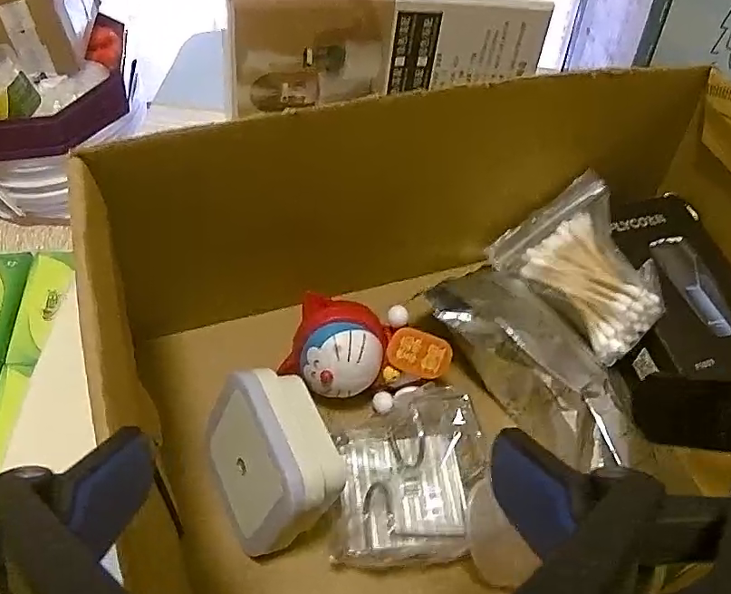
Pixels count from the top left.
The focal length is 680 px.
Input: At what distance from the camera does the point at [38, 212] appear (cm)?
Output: 90 cm
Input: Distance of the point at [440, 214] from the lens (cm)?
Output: 34 cm
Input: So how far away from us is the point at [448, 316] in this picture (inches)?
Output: 12 in
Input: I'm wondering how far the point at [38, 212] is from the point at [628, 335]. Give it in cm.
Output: 86 cm
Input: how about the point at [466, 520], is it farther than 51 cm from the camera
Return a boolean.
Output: false
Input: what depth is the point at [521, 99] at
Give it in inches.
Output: 12 in
